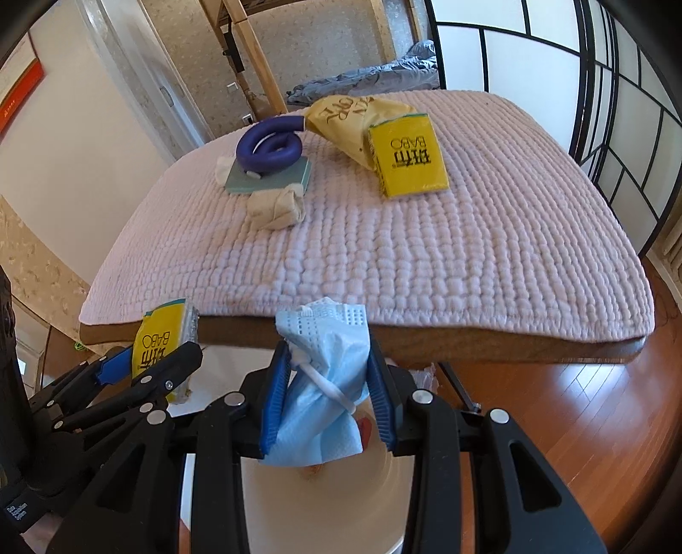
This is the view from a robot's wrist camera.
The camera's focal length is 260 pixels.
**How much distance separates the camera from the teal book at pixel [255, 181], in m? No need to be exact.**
About 0.24 m.

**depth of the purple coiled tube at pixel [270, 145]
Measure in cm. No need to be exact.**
About 23 cm.

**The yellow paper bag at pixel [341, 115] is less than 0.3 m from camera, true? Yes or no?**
Yes.

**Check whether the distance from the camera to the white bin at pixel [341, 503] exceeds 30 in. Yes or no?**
No.

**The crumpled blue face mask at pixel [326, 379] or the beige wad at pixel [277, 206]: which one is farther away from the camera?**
The beige wad.

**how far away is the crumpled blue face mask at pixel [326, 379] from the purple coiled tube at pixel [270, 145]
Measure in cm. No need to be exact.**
About 23 cm.

